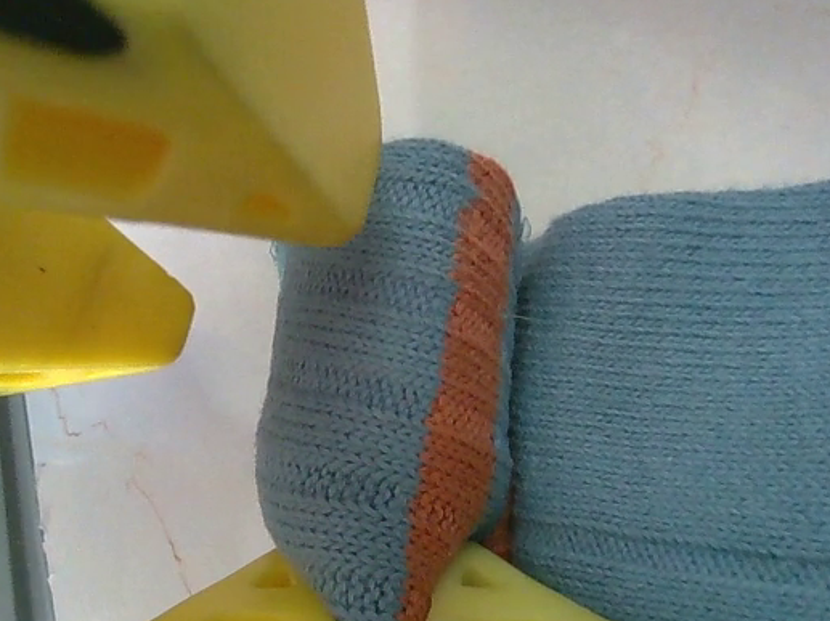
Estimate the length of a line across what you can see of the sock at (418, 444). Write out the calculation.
Physical size ≈ 3.3 cm
Edges: (257, 439), (507, 448)
Apparent size = sqrt((507 - 257)^2 + (448 - 439)^2) = 250 px
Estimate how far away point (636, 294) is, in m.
0.085
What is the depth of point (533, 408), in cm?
9.2
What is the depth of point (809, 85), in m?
0.085
